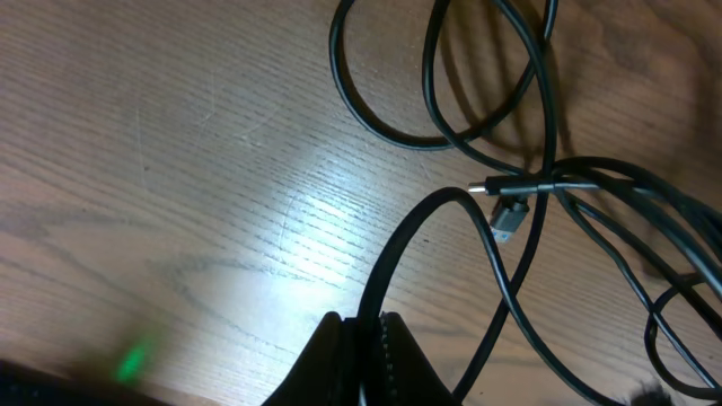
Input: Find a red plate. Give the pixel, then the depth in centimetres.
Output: not visible
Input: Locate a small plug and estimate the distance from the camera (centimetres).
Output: <508, 214>, 19.4 cm
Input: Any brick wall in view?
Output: no
